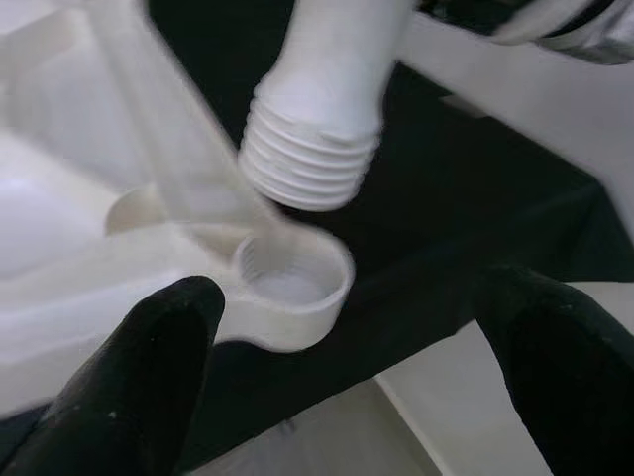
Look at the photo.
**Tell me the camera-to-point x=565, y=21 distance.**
Roughly 17 cm

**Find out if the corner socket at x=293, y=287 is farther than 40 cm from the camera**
No

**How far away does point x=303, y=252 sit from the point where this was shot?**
Roughly 20 cm

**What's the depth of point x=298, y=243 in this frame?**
Roughly 20 cm

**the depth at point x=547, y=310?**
Roughly 8 cm

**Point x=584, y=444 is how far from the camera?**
Roughly 6 cm

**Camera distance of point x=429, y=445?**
Roughly 82 cm

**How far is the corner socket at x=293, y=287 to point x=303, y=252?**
Roughly 2 cm

